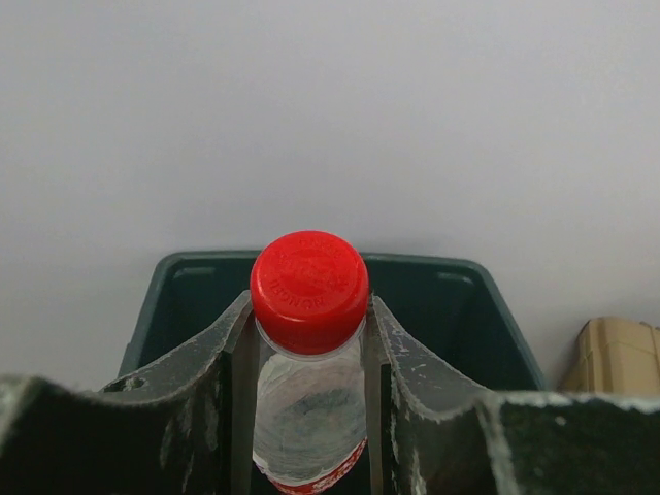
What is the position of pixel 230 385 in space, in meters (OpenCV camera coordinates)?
(-0.020, 0.028, 0.089)

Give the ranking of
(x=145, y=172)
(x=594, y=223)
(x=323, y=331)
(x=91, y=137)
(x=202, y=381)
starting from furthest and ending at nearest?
(x=594, y=223) → (x=145, y=172) → (x=91, y=137) → (x=323, y=331) → (x=202, y=381)

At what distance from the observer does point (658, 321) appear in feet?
2.14

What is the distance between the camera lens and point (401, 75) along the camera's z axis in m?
0.35

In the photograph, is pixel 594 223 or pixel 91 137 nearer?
pixel 91 137

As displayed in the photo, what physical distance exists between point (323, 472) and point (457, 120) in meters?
0.32

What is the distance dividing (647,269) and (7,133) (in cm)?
70.3

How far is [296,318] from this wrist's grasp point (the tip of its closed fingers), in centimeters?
3.8

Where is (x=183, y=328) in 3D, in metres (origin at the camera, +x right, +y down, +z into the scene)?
(-0.142, 0.078, 0.431)

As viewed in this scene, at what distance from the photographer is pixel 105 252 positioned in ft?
1.32

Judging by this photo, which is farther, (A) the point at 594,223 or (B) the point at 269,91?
(A) the point at 594,223

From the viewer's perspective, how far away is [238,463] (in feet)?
0.32

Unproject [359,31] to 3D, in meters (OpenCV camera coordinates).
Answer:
(0.022, -0.159, 0.327)

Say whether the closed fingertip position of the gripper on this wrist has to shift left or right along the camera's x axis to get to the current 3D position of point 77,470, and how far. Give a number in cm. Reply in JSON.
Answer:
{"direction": "left", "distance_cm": 2.0}

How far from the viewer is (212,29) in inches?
12.15

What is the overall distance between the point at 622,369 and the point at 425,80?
0.43m

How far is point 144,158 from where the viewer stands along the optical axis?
0.36 meters

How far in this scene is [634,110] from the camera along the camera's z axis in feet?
1.36

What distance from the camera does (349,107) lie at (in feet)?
1.19

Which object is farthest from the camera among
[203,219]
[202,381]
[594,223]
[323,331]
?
[594,223]

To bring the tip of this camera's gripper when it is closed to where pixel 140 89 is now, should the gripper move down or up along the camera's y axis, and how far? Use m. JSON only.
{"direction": "up", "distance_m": 0.134}

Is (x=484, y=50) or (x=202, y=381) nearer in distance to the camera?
(x=202, y=381)

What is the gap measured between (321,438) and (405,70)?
293 millimetres

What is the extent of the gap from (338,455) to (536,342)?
0.55m

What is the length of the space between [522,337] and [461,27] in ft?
0.84

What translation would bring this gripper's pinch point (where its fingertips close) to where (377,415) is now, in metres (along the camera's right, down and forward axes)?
(0.015, 0.018, -0.054)

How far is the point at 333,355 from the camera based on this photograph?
13.0 cm
